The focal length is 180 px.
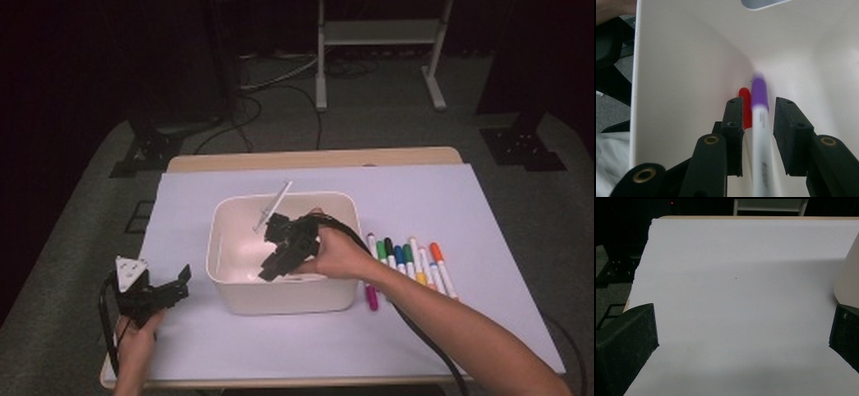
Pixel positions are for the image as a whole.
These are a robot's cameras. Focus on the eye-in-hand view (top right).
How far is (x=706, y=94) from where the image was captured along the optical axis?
0.135 m

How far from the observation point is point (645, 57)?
83 mm

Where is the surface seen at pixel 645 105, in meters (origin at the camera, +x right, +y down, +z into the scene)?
(-0.034, 0.003, 0.076)

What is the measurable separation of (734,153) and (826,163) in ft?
0.115

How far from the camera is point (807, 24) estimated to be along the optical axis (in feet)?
0.532

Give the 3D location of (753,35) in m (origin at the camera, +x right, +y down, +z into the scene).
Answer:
(0.025, -0.060, 0.169)

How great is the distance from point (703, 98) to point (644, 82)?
0.180ft

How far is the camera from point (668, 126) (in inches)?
3.45

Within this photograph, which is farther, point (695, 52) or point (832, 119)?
point (832, 119)

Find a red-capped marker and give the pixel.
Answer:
(745, 107)

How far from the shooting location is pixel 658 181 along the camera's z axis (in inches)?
2.09

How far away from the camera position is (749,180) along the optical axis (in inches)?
6.70

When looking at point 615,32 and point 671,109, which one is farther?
point 615,32

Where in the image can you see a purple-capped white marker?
(758, 123)

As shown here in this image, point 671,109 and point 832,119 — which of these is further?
point 832,119

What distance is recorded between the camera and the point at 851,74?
0.183 metres

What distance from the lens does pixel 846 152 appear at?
58 millimetres

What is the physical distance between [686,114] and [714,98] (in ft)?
0.143

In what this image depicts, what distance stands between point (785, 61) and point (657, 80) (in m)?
0.156
